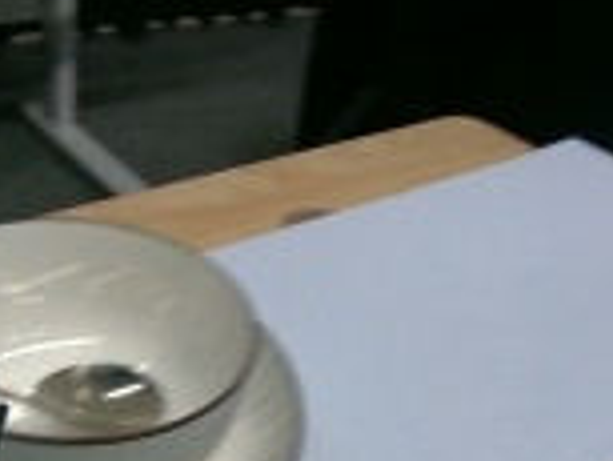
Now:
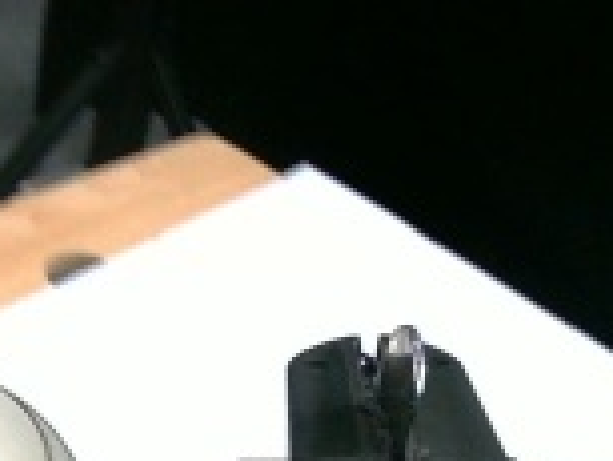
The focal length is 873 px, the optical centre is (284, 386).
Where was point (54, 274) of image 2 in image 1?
[291, 220]
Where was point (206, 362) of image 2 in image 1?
[448, 306]
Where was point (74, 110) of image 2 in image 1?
hidden
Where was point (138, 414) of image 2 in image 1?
[367, 347]
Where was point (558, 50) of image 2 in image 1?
out of view
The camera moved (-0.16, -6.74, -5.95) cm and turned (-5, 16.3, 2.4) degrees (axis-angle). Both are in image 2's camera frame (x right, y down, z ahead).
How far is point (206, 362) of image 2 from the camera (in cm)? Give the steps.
Match in image 1: (448, 306)
Lens distortion: small
Corrected for the turn = (448, 306) rotated by (5, -16.3, -2.4) degrees = (193, 228)
Parallax in y = 228 - 362 = -134 px
Pixels from centre = 228 - 386 = -158 px
Depth = (focal length · move down - pixels from centre · move ahead) / parallax = (873 · (-6.74) - (-158) · (-5.95)) / (-134) = (-5884.02 - 940.1) / (-134) = -6824.12 / (-134) = 50.9 cm
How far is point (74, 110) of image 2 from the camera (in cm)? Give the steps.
Match in image 1: hidden, so can't triangulate
Depth ≈ 158.8 cm
